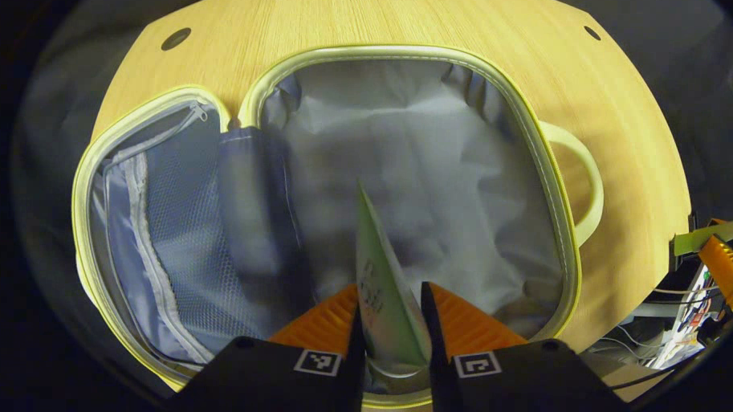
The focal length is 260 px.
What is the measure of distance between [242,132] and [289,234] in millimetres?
84

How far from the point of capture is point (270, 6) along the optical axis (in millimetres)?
229

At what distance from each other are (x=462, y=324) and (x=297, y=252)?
125mm

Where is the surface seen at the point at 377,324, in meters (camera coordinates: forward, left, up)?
(0.095, -0.003, -0.055)

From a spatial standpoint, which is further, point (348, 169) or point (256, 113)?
point (348, 169)

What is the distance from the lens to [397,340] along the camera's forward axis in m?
0.09

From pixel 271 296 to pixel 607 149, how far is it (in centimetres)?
45.2

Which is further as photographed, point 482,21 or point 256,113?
point 482,21

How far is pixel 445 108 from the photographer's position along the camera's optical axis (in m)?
0.22

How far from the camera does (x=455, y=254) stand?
8.15 inches

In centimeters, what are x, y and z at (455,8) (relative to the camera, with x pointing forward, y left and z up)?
(25.1, -12.1, 32.6)

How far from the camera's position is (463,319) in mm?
98

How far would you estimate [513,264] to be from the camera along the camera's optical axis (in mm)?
192

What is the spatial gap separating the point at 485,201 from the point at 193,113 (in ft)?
0.88

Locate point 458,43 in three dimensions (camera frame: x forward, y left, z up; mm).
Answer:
(243, -109, 227)

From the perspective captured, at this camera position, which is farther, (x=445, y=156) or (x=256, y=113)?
(x=445, y=156)

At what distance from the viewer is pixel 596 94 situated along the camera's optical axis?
25.6 cm

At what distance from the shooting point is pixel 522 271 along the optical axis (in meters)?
0.18

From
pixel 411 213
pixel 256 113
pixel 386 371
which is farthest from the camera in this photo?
pixel 411 213

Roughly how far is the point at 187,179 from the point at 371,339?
0.18 metres

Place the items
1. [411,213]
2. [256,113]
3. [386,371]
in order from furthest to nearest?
1. [411,213]
2. [256,113]
3. [386,371]

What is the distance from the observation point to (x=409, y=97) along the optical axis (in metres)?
0.21

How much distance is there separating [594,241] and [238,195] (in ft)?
1.25
